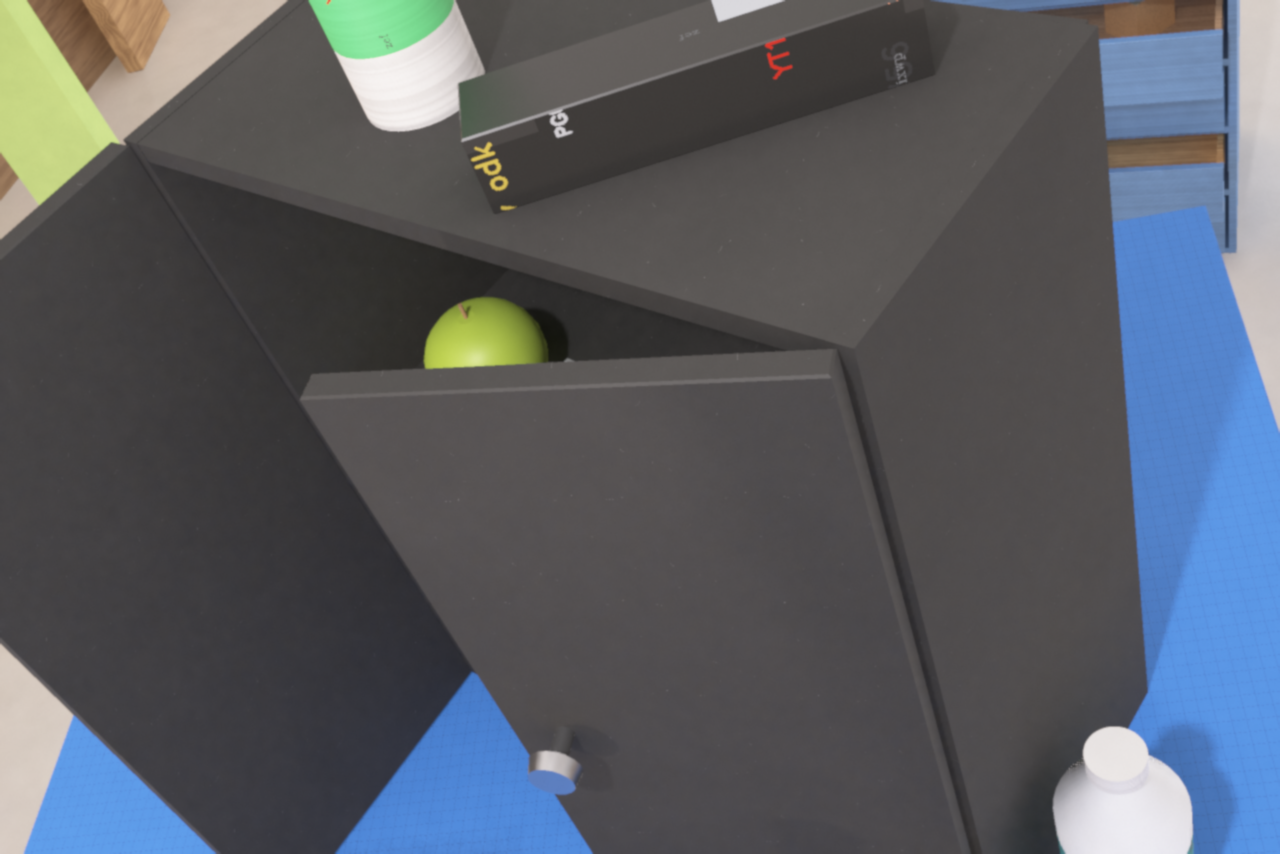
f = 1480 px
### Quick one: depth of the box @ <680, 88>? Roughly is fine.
59 centimeters

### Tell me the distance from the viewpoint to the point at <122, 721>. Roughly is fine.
84 centimeters

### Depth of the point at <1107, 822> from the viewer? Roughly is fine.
73 centimeters

